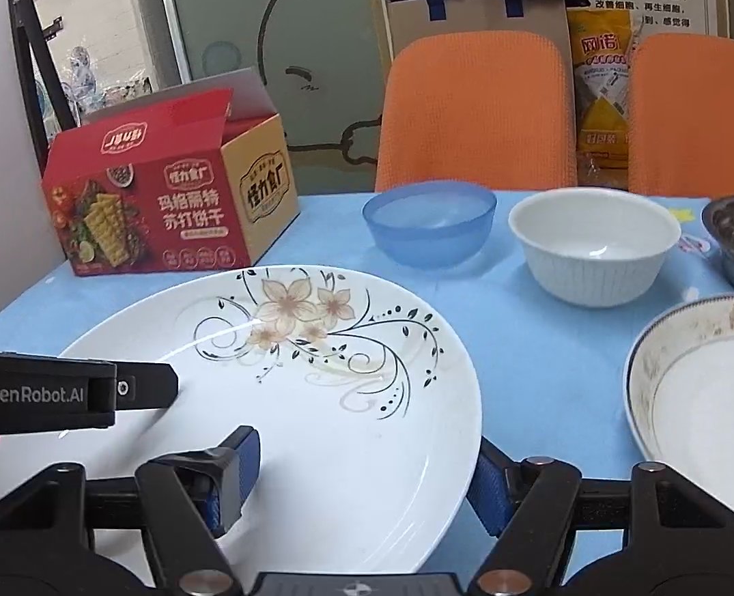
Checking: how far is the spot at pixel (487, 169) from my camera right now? Around 34.1 in.
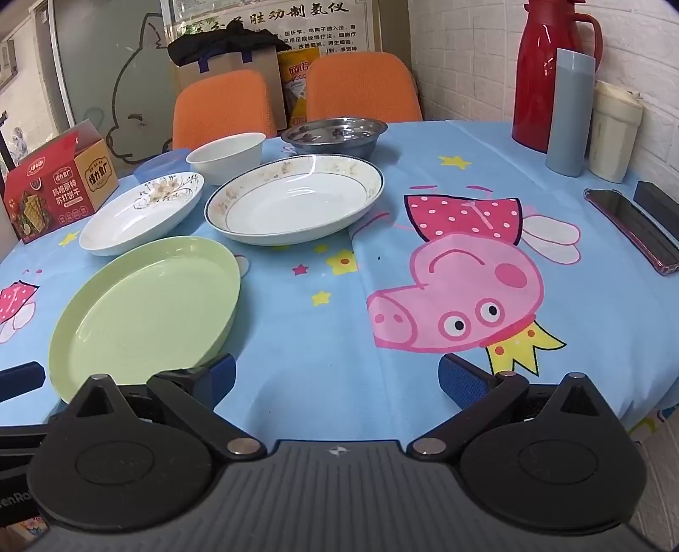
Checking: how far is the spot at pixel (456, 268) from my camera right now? Around 9.0 in.
